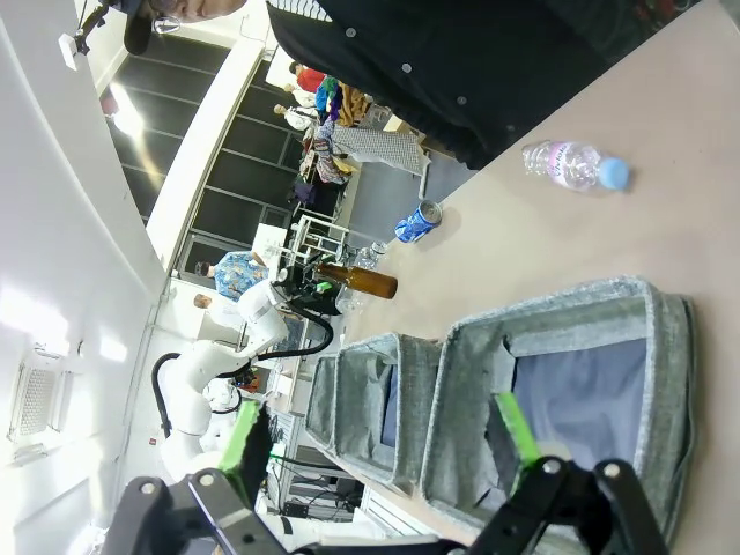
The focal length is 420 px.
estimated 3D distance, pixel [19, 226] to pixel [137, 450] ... 450 cm.
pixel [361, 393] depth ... 83 cm.
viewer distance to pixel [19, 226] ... 184 cm.
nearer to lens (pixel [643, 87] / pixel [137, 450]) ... Pixel [643, 87].
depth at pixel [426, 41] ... 52 cm.
